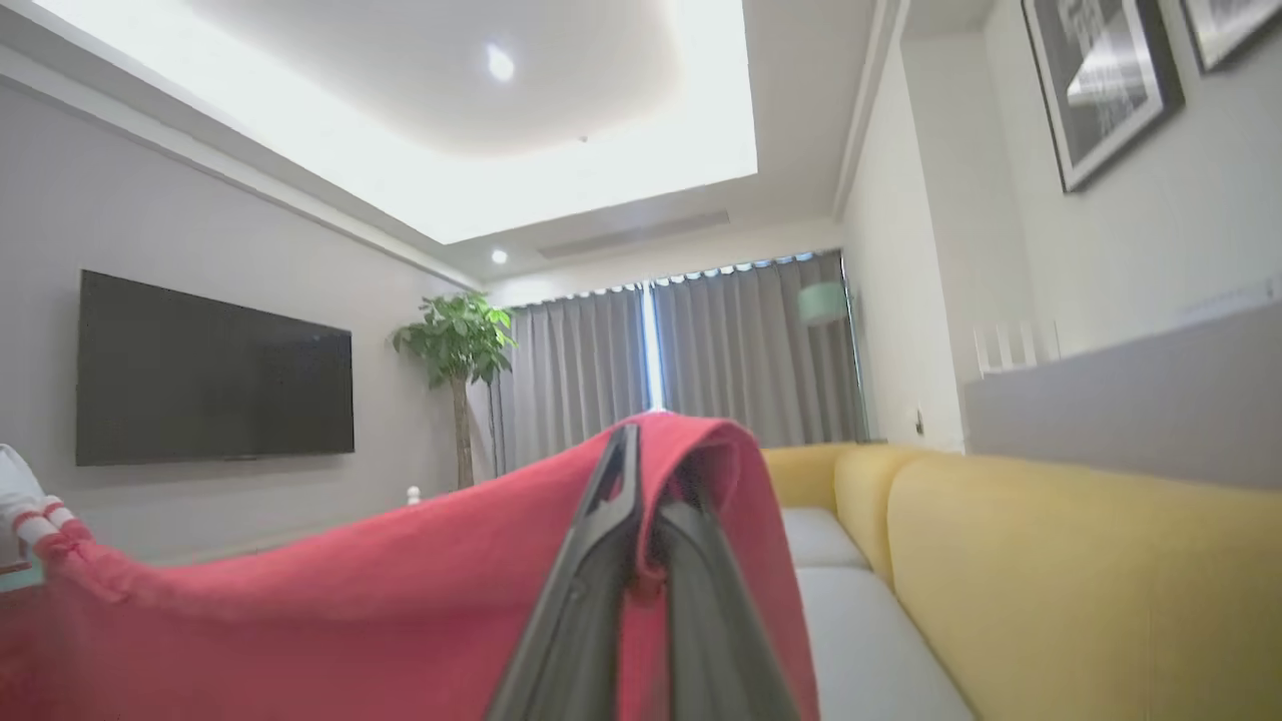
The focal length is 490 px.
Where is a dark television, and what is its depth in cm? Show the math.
Position in the image: (211, 370)
Opposite edges: (214, 299), (214, 460)
Apparent size = 460 - 299 = 161 px
Actual size ≈ 70.6 cm
Distance = focal length * actual size / apparent size = 490 * 70.6 / 161 = 214.9 cm
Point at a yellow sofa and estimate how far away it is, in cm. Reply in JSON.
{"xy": [1052, 580], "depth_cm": 55.2}
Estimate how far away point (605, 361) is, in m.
3.984
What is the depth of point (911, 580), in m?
1.190
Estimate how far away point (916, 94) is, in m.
1.721
